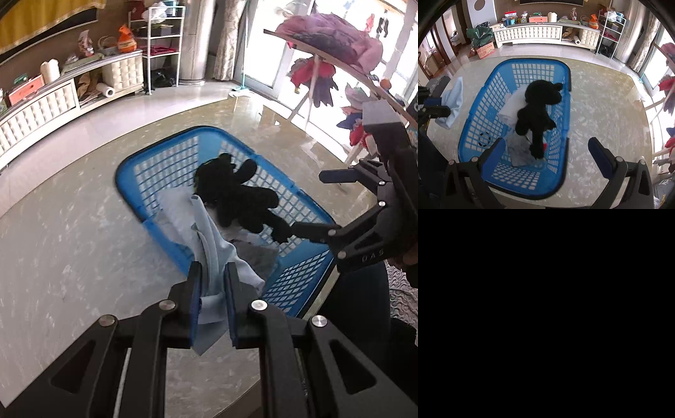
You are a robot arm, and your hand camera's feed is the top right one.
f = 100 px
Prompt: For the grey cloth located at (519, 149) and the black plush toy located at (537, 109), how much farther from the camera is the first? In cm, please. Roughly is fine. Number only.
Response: 5

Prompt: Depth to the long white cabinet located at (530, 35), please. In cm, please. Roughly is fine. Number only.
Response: 120

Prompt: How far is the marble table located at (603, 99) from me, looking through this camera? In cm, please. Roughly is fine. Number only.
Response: 33

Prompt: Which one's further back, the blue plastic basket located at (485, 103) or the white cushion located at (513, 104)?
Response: white cushion

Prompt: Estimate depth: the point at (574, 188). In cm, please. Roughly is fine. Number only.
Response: 19

